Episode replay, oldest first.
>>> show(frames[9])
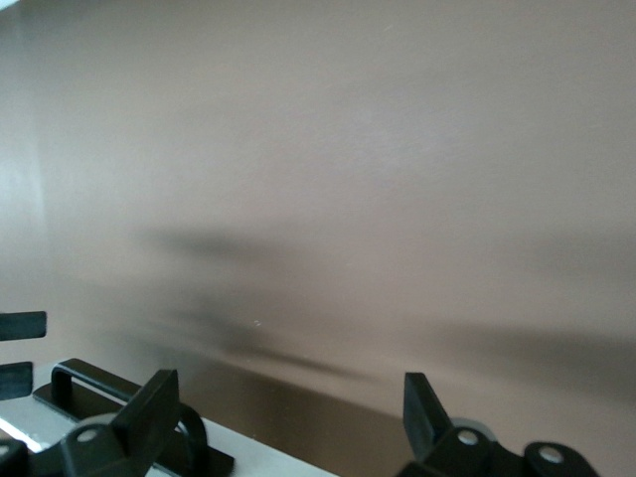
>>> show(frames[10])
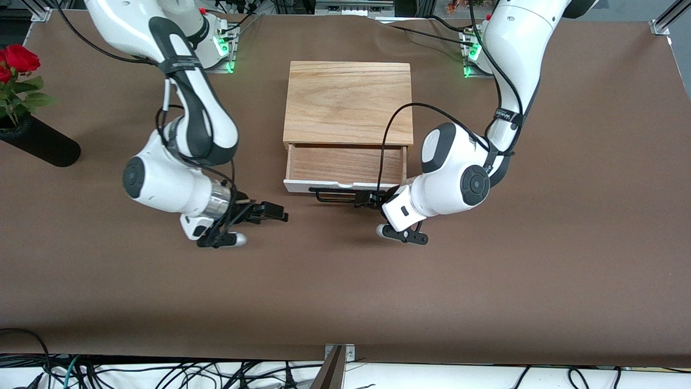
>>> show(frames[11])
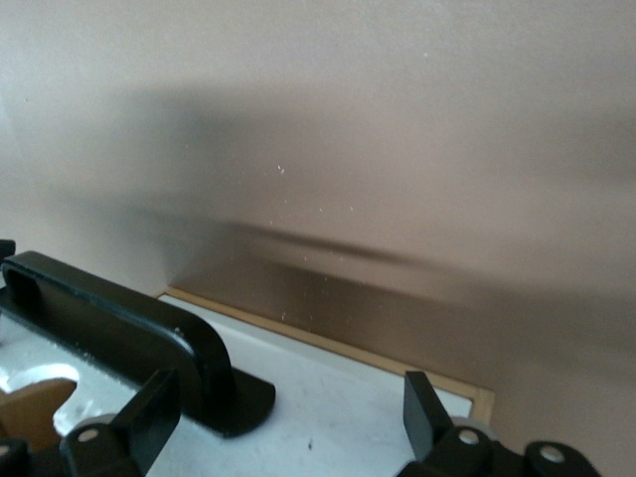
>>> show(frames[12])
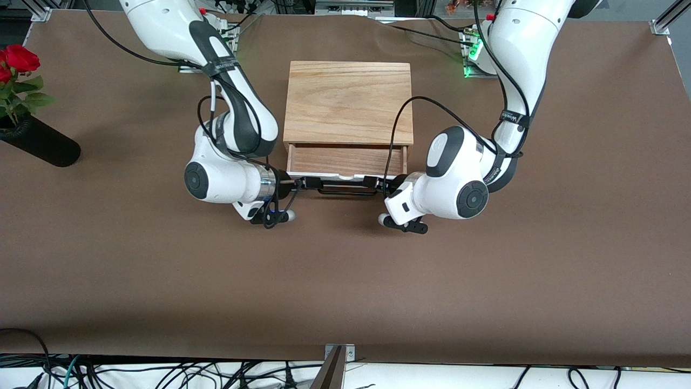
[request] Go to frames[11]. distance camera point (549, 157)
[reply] 7.7 inches from the camera.
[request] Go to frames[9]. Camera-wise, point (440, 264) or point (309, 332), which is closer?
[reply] The nearer one is point (440, 264).
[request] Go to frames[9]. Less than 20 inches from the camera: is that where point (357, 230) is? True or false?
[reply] true
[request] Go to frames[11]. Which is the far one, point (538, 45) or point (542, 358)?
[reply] I think point (542, 358).
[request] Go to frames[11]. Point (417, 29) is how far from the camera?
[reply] Estimated at 8.0 inches.
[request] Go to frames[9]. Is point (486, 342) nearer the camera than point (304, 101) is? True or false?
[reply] true
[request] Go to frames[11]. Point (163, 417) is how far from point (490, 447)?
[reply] It comes to 4.2 inches.
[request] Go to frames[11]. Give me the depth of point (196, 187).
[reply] I'd say 13.6 inches.
